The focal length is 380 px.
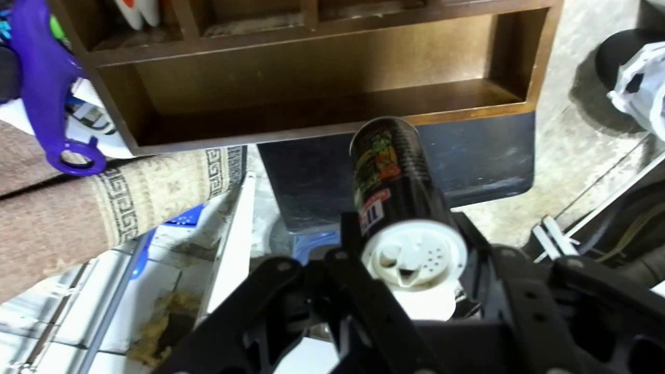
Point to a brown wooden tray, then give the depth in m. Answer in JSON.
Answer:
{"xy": [333, 33], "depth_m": 0.225}

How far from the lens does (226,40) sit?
223mm

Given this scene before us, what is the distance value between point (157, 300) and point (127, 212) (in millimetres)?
446

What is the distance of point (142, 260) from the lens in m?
1.048

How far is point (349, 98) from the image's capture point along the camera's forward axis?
0.288m

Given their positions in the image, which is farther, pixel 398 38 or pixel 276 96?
pixel 276 96

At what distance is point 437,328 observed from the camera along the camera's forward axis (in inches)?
3.72

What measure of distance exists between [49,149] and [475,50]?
814 millimetres

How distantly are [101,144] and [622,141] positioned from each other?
133.2 cm

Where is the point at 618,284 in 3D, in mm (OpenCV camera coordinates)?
(79, 27, 107)

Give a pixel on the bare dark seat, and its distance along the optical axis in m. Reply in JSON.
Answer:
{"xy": [482, 167], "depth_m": 0.330}

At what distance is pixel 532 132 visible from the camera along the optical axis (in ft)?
1.022

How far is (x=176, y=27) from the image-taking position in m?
0.238

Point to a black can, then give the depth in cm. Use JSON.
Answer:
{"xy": [400, 198], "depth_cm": 14.3}

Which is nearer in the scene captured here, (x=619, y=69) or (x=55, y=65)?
(x=55, y=65)

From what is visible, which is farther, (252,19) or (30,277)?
(30,277)

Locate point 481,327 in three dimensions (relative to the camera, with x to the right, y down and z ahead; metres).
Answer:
(0.036, 0.034, 0.094)

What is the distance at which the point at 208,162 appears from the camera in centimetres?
98.4

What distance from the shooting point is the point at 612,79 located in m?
0.894

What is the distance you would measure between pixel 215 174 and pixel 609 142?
1108 mm
